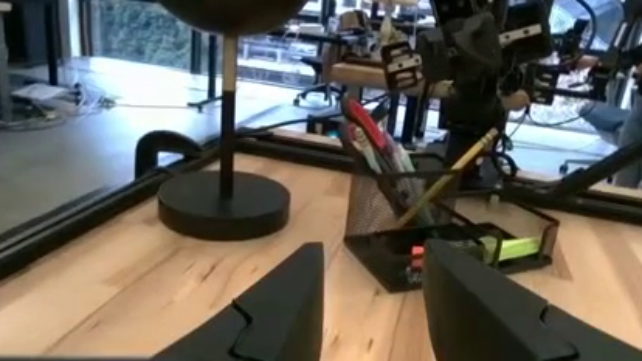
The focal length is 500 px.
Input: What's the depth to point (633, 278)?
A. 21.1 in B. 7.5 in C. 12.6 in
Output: A
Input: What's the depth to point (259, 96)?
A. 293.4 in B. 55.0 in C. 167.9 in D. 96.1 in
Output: C
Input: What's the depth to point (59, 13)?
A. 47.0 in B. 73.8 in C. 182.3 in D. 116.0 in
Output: C
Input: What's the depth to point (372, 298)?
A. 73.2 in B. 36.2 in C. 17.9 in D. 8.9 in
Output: C
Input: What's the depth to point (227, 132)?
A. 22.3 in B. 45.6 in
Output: A
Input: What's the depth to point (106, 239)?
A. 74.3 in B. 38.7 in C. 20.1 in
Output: C
